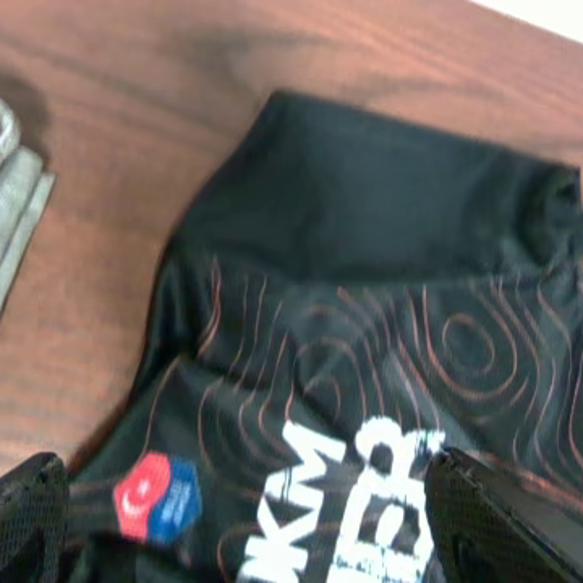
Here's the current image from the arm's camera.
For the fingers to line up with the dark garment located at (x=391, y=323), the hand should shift 3 inches to the right.
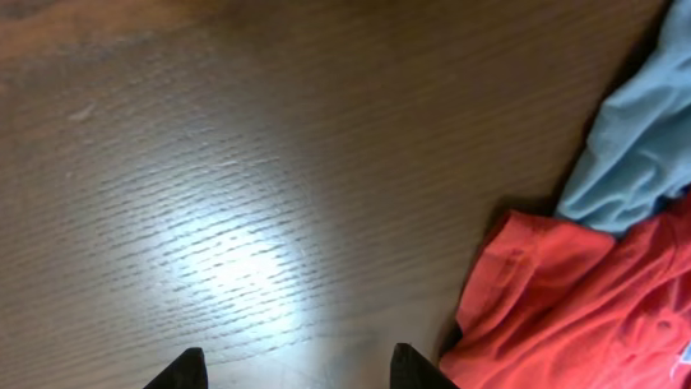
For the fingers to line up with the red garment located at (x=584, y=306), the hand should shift 6 inches to the right.
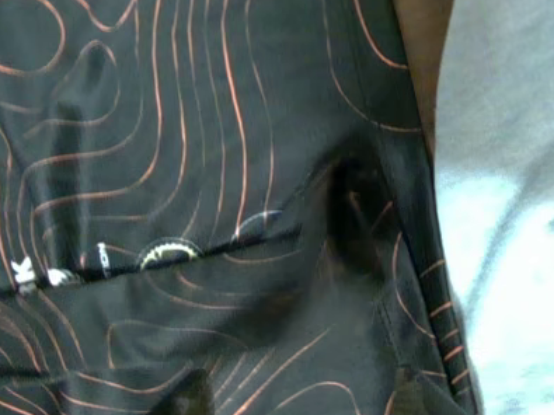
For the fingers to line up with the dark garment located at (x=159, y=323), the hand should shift 3 inches to the left.
